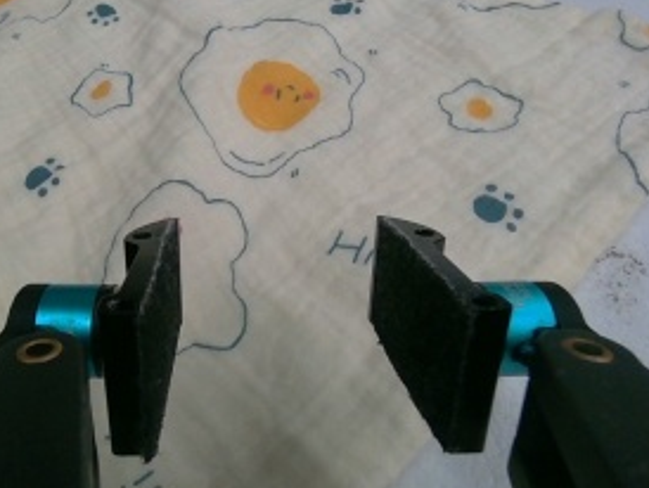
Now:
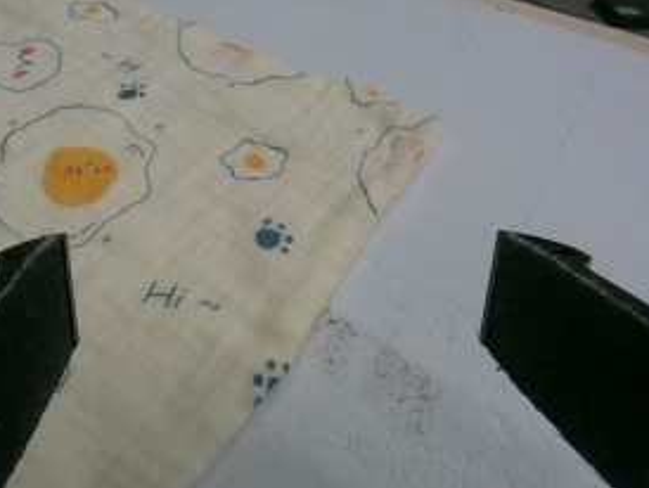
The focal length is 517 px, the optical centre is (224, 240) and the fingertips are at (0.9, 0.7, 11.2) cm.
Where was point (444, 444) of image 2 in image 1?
out of view
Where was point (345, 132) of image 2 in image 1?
[603, 84]
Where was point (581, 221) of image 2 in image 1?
out of view
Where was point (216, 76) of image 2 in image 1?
out of view
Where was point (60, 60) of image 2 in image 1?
out of view
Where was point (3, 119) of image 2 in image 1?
[209, 26]
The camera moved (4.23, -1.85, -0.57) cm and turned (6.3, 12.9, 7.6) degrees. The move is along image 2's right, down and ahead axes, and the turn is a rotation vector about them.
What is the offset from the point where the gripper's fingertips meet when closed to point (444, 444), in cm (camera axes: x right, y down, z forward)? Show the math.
Match in image 1: out of view, so can't triangulate
Depth: about 15.1 cm
Right of the camera = (x - centre x) * depth / focal length = (444 - 224) * 15.1 / 517 = 6.4 cm
Down from the camera = (y - centre y) * depth / focal length = (444 - 240) * 15.1 / 517 = 6.0 cm
From the fingertips = (right, down, depth) - fingertips = (6.4, 6.0, 15.1) - (0.9, 0.7, 11.2) = (5.5, 5.3, 3.9) cm
Between the fingers? no
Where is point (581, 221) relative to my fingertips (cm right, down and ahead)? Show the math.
Match in image 1: out of view, so can't triangulate
Depth: about 21.2 cm
Right of the camera: about 14.8 cm
Down from the camera: about -0.8 cm
From the fingertips = (right, down, depth) - fingertips = (14.8, -0.8, 21.2) - (0.9, 0.7, 11.2) = (13.9, -1.5, 10.0) cm
Between the fingers? no
